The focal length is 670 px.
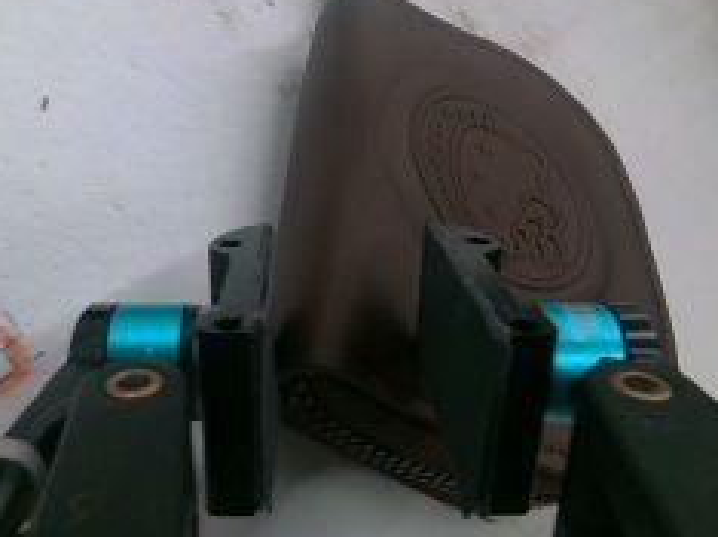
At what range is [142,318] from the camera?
7.9cm

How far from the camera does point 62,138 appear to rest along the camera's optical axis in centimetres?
12.0

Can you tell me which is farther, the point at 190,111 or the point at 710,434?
the point at 190,111

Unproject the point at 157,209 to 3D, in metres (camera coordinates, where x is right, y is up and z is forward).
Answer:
(-0.039, 0.011, 0.124)

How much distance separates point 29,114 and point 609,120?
0.665 feet

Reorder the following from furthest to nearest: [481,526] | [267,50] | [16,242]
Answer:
[267,50] > [481,526] > [16,242]

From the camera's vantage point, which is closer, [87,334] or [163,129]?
[87,334]

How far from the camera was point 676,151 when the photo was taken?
0.272 metres

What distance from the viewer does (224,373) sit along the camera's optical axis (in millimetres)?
72

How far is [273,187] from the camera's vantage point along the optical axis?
144mm

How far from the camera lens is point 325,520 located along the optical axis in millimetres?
113

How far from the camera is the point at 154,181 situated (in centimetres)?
12.7

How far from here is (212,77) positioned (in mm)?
150

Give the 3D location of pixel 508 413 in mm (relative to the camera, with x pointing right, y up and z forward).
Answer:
(17, -16, 77)

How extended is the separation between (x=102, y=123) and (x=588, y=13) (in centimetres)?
23.5

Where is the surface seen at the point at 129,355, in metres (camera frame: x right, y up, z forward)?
(-0.027, -0.010, 0.077)

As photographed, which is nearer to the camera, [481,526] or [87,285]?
[87,285]

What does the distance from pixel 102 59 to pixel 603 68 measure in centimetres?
20.6

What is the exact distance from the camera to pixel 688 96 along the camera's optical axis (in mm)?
308

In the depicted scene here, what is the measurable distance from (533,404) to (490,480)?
1.1cm

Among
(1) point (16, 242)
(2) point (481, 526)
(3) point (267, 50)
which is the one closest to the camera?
(1) point (16, 242)

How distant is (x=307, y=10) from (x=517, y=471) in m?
0.144
